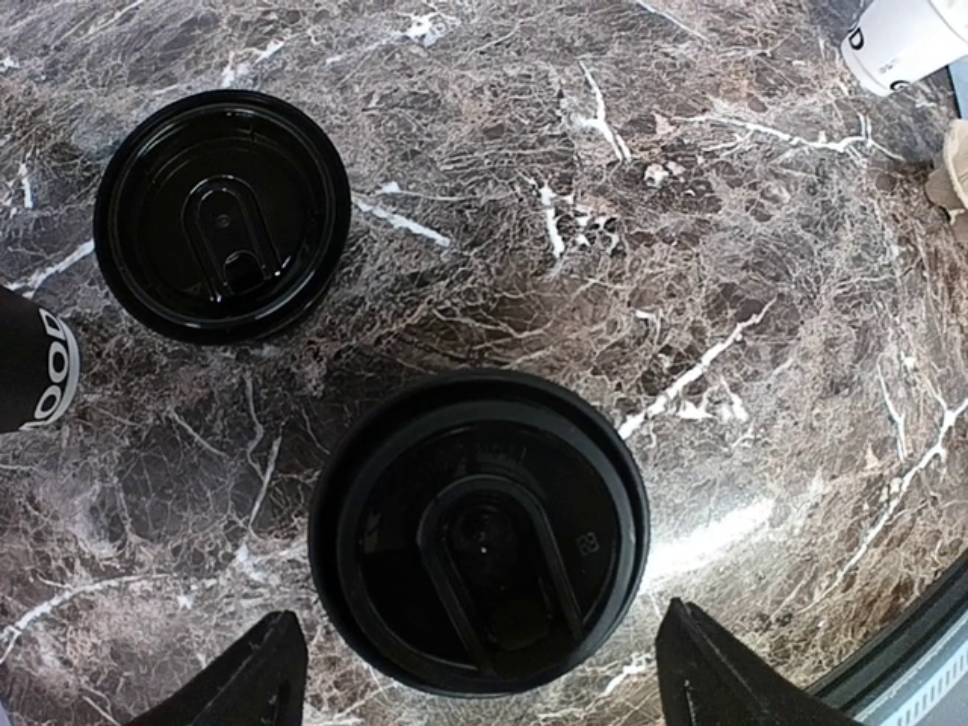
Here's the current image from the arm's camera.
Operator: If I draw an arrow from the black lid at (223, 207) to the gripper, does it point left or right?
Robot: right
Operator: If a left-to-right scan line sweeps across the photo, does it pass the gripper after or before the black lid at (223, 207)?
Robot: after
Operator: Cropping in from just one edge, from which edge, top or bottom, would the black lid at (223, 207) survive longer than the cup at (38, 347)?
Robot: bottom
Operator: Scanning upward from the bottom edge of the image, which of the cup at (38, 347) or the black lid at (223, 207) do you hit first?
Robot: the cup
